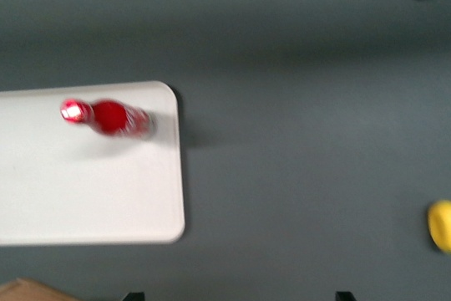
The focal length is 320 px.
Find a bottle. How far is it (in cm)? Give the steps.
Location: (113, 118)
Opposite edges: (102, 134), (113, 100)
Apparent size = sqrt((113 - 102)**2 + (134 - 100)**2) = 36 px
Physical size ~ 4.6 cm
Depth = focal length * physical size / apparent size = 320 * 4.6 / 36 = 40.9 cm
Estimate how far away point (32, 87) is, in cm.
55.1
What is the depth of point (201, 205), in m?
0.554
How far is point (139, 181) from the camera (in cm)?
55.6
